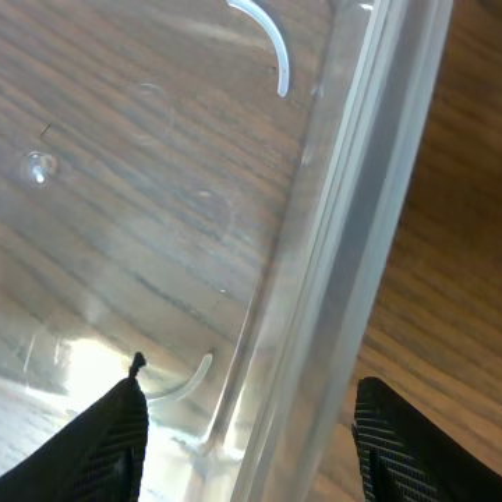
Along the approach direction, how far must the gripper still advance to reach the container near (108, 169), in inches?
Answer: 3.3 in
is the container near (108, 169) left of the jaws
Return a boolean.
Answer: True
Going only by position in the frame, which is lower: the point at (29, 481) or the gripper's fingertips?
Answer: The point at (29, 481)
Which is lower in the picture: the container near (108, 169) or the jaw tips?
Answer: The jaw tips
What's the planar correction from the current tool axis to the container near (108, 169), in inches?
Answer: Left: 2.0 in; up: 1.2 in
